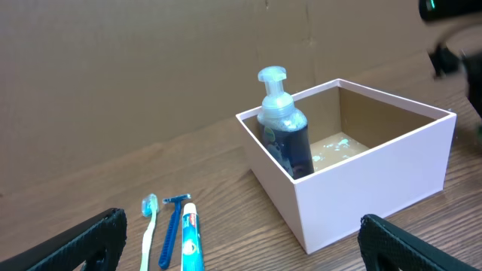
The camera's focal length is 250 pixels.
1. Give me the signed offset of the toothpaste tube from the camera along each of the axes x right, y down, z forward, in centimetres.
[-6.0, 12.2, 29.7]
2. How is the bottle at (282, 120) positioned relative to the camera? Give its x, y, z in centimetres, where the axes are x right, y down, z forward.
[4.7, -1.9, 29.1]
